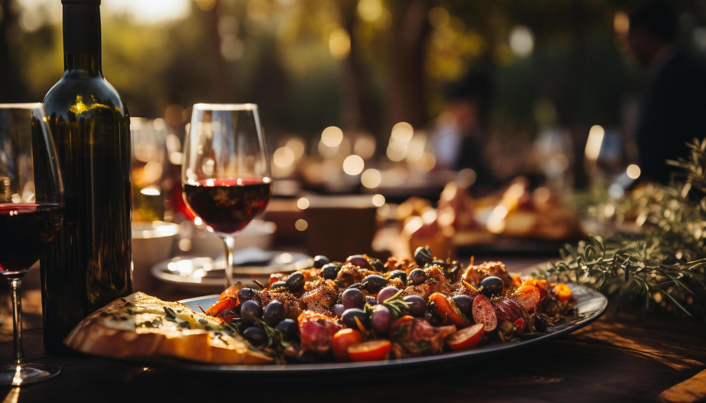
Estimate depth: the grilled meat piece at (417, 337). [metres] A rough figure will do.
0.72
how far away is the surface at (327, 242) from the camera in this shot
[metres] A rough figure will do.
1.35
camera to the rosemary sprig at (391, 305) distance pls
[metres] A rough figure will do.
0.74
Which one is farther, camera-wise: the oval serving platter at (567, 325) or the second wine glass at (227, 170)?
second wine glass
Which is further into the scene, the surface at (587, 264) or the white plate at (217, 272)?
white plate at (217, 272)
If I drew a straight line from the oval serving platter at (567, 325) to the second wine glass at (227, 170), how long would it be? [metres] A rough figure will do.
0.37
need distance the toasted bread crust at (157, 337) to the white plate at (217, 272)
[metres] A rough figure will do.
0.40
